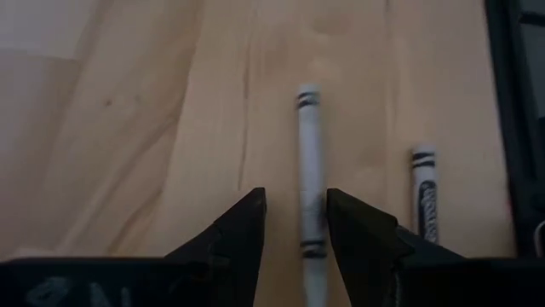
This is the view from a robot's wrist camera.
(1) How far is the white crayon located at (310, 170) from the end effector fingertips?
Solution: Distance is 0.015 meters.
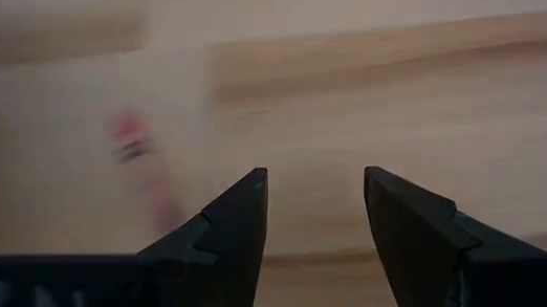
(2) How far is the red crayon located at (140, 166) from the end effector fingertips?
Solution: Distance is 0.082 meters.
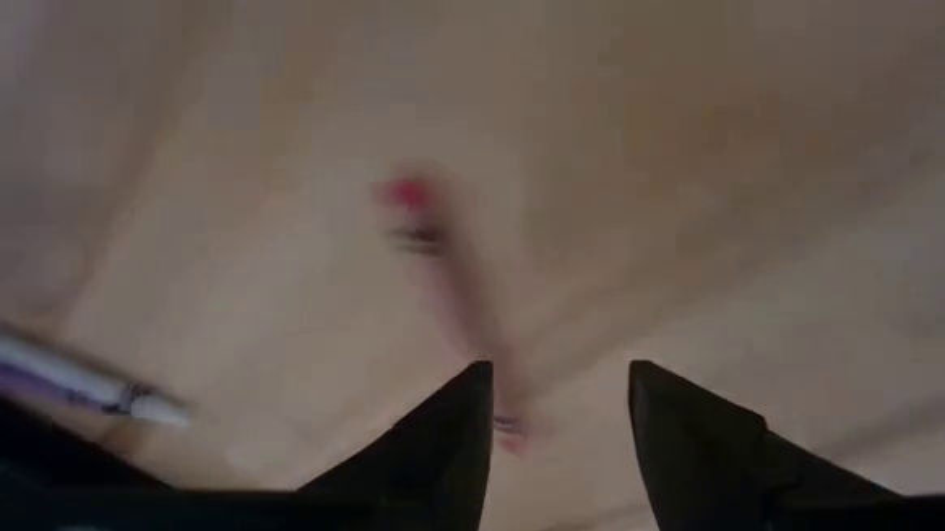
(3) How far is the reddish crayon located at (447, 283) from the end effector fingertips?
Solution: Distance is 0.039 meters.
